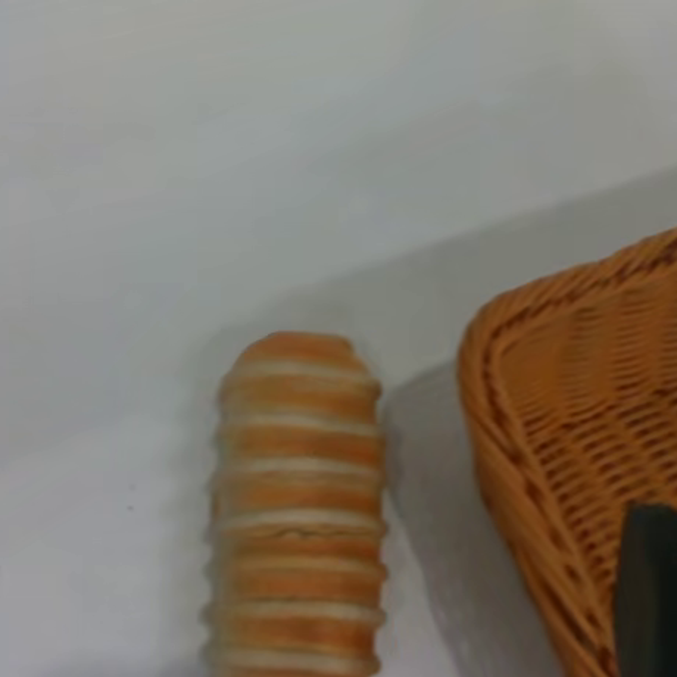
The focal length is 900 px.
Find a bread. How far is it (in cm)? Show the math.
Pixel: (299, 526)
Edge pixels: (214, 518), (382, 522)
Size in pixels = √((382 − 214)² + (522 − 518)²) = 168 px
Physical size ≈ 6.0 cm
Depth = focal length × physical size ÷ size in pixels = 900 × 6.0 ÷ 168 = 32.1 cm
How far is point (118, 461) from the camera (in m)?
0.348
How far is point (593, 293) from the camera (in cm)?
31.5
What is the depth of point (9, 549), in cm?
32.9
